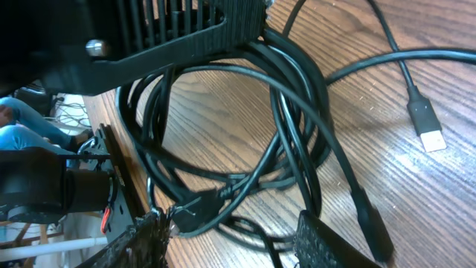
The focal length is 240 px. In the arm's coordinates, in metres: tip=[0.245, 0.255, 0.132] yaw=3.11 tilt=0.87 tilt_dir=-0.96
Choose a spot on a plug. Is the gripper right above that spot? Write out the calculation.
Plug: pixel (427, 125)
Where the gripper would land: (332, 205)
Gap right in the picture ≈ 0.073 m
Gap up in the picture ≈ 0.059 m
Picture right, in the arm's axes = (cos(yaw), sin(yaw)) = (cos(3.11), sin(3.11)) = (-1.000, 0.032)
Picture up, in the arm's axes = (-sin(yaw), cos(yaw)) = (-0.032, -1.000)
Move = gap right × picture right + gap up × picture up = 0.073 × (-1.000, 0.032) + 0.059 × (-0.032, -1.000) = (-0.075, -0.057) m
Goal = tip + move = (0.245, 0.255) + (-0.075, -0.057) = (0.170, 0.198) m
Length of the move = √((-0.075)² + (-0.057)²) = 0.094 m
Lined up (within 0.02 m)? 0.094 ≥ 0.02, so no
